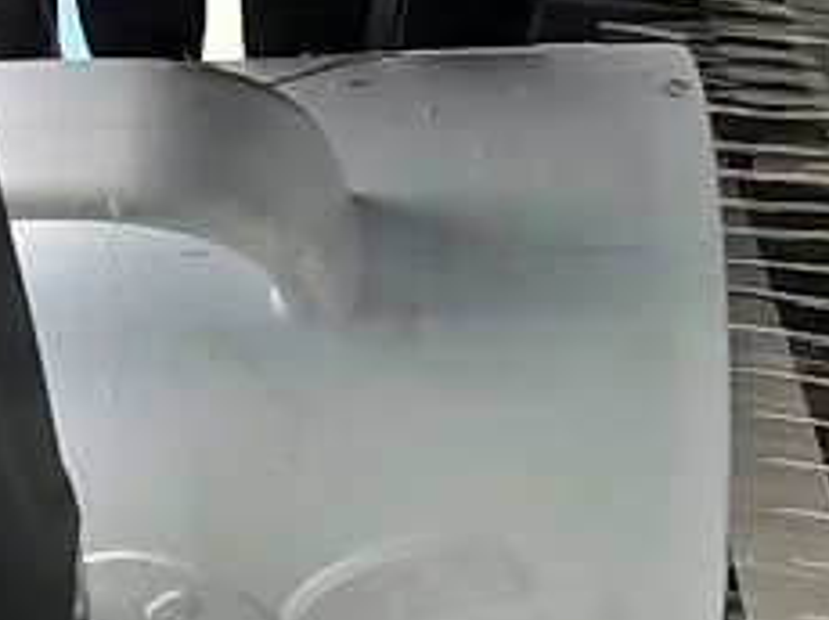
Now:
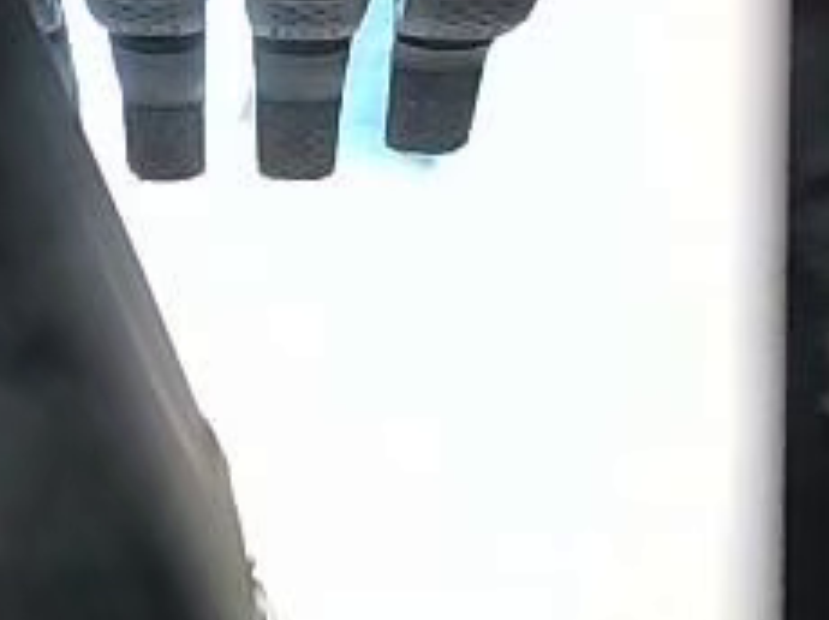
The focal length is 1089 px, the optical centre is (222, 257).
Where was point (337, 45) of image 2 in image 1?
on the gripper
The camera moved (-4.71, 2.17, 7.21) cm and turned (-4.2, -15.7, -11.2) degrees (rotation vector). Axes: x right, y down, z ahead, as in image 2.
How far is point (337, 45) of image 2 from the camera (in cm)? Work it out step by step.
In image 1: it moves with the camera, so can't triangulate
Depth ≈ 15.0 cm
